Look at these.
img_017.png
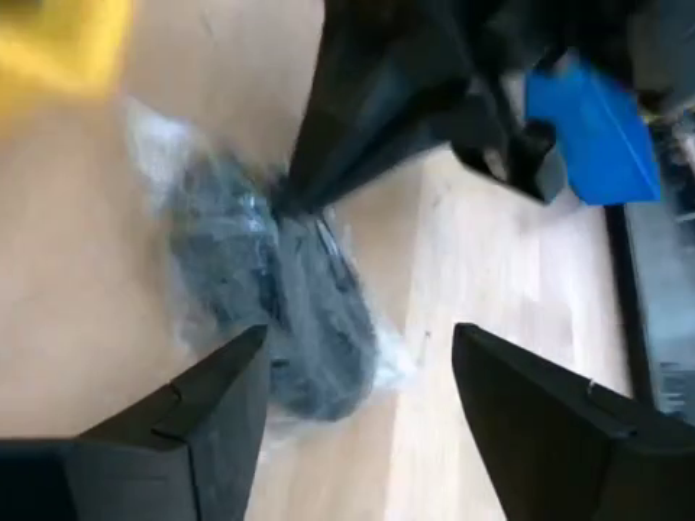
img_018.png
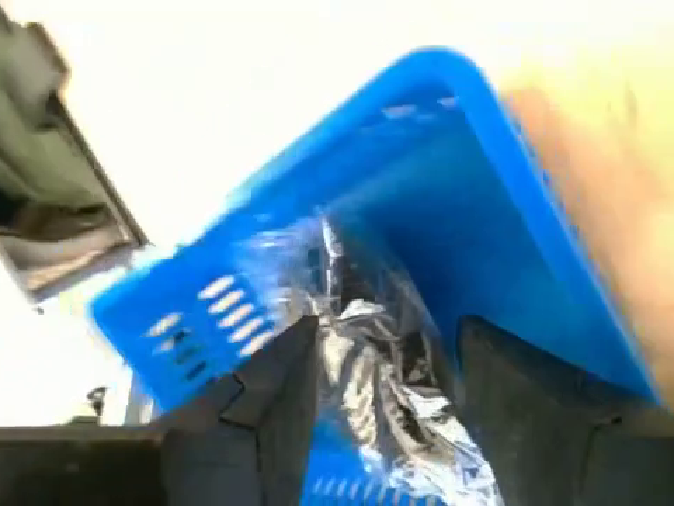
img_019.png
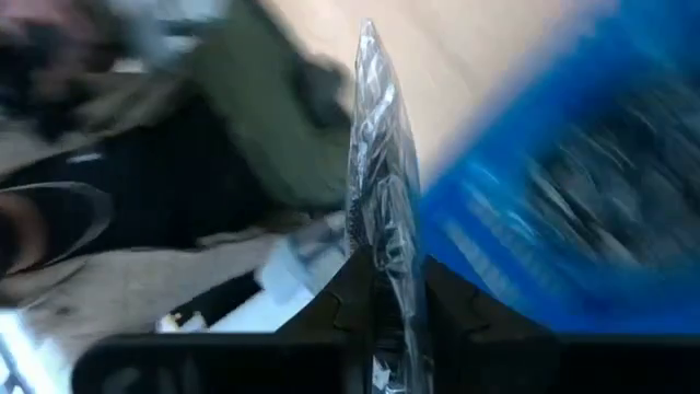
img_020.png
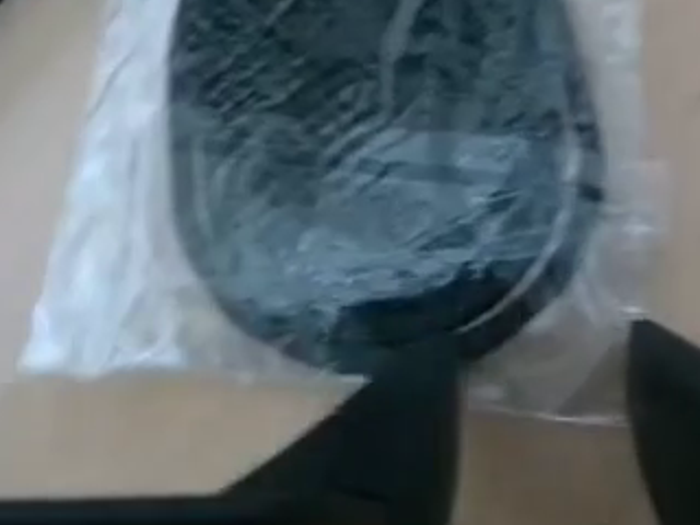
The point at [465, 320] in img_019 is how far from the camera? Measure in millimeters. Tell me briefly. Somewhere near 61 mm.
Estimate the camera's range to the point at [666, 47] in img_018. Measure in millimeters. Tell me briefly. Roughly 92 mm from the viewpoint.
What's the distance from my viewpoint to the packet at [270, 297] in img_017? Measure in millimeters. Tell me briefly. Roughly 151 mm.
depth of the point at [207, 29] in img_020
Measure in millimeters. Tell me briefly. 131 mm, roughly.
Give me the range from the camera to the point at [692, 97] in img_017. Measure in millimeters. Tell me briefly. Depth: 145 mm.
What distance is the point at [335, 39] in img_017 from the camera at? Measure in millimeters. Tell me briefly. 150 mm.
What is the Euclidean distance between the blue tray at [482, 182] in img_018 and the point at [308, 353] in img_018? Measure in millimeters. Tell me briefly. 76 mm or so.
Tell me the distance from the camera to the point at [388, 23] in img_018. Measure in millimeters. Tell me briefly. Roughly 122 mm.
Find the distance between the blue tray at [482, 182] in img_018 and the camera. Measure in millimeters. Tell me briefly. It's roughly 130 mm from the lens.
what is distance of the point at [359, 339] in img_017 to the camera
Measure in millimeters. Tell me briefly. About 169 mm from the camera.
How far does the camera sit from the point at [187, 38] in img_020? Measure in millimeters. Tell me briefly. Roughly 132 mm.
